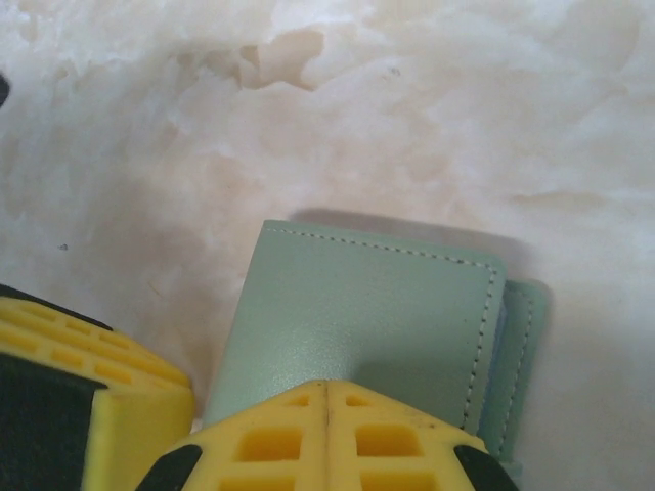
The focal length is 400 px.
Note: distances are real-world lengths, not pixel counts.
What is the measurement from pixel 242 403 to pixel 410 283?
0.184 feet

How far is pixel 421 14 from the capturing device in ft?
0.445

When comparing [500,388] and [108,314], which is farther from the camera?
[108,314]

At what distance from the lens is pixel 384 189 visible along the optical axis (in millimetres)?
125

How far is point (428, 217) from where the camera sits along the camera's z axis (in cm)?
11.7

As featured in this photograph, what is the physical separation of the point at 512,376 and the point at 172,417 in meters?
0.092

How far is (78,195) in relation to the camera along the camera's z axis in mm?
190

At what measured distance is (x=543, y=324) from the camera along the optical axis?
0.098 metres

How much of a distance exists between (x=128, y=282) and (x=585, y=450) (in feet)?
0.521

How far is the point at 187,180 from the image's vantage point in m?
0.162

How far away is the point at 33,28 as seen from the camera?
255mm

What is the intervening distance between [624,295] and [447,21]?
9.8cm

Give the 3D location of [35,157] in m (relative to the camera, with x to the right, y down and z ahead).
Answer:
(-0.158, -0.050, 0.215)

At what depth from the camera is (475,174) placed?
0.115 m

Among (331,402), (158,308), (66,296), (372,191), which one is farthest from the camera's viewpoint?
(66,296)

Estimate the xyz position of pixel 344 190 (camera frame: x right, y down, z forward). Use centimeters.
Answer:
(0.5, -1.9, 13.1)

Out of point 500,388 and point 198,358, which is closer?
point 500,388

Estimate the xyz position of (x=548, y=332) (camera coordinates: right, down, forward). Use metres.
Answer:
(0.054, 0.020, 0.097)

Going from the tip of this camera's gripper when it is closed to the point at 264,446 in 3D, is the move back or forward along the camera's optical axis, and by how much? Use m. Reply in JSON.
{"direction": "back", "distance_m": 0.022}

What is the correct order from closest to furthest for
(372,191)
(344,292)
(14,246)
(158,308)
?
(344,292), (372,191), (158,308), (14,246)

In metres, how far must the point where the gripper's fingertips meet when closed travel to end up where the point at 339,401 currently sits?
0.015

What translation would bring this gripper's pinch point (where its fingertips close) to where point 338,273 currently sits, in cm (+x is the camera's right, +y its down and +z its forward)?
(0.2, -2.9, 1.3)

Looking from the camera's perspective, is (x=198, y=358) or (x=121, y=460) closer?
(x=121, y=460)

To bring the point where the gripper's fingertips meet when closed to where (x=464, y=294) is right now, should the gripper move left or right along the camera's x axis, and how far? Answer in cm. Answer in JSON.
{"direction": "right", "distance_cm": 3.1}

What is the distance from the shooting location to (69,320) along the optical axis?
0.127 m

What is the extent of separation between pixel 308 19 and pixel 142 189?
98mm

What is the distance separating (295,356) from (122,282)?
0.095 m
